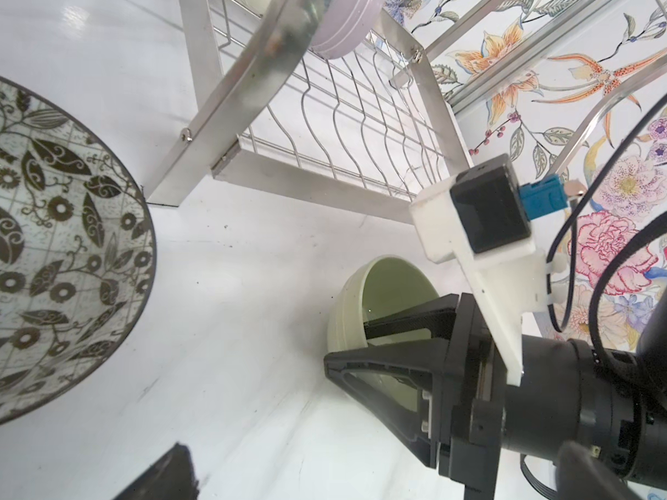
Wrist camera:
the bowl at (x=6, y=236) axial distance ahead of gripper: 3.2 in.
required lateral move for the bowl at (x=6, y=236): Left.
